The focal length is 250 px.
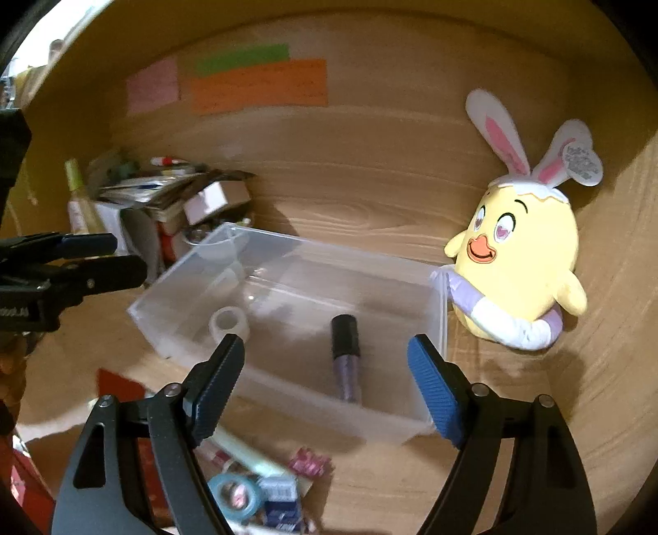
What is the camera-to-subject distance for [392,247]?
0.363 metres

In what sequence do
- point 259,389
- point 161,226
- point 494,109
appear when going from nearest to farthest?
1. point 259,389
2. point 494,109
3. point 161,226

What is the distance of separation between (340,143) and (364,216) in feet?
0.354

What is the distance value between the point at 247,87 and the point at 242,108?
3.2cm

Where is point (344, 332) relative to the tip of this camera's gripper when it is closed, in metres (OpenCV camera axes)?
(0.018, 0.017, 0.099)

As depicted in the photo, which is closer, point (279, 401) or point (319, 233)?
point (279, 401)

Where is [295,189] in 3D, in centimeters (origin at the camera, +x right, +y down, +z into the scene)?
(-4.1, -11.9, 34.7)

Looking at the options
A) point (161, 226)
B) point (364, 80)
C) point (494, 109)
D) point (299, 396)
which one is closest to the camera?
point (299, 396)

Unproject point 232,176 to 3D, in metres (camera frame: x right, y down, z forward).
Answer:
(-0.126, -0.133, 0.317)

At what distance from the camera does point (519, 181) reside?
0.605ft

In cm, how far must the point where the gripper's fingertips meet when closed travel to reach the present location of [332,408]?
4.3

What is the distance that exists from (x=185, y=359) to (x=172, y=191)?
0.737ft

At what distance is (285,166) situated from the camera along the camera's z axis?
32.9cm

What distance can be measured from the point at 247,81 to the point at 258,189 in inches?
6.48

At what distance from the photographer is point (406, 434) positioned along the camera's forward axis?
13.8 cm

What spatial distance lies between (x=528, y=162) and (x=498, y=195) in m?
0.069

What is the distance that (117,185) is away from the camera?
0.286 metres

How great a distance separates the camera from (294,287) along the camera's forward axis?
1.033ft

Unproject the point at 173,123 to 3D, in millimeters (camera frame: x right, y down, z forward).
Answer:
(-248, -247, 311)

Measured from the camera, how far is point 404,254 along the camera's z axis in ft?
1.196

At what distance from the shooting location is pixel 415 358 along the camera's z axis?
10.4 centimetres

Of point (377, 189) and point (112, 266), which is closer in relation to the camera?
point (112, 266)

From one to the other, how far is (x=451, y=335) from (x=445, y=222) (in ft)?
0.505

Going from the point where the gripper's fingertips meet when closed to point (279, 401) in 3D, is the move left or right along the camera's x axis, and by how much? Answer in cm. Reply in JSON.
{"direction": "left", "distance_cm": 3.3}

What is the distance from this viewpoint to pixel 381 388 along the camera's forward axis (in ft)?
0.698

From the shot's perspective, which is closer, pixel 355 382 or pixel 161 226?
pixel 355 382

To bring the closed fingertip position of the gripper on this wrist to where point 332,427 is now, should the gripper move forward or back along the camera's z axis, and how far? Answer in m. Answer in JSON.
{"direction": "forward", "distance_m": 0.043}
